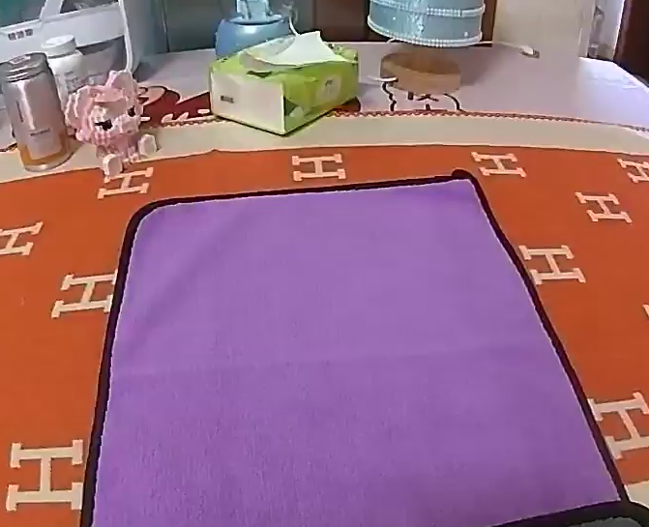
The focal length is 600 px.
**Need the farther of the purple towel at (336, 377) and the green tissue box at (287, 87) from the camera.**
the green tissue box

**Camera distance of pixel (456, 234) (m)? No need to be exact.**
0.45 m

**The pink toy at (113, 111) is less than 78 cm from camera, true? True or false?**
true

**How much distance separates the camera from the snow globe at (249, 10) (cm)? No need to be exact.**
67 cm

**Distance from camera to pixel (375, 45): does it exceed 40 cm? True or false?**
true

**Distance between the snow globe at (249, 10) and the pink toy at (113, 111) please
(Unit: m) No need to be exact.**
0.26 m

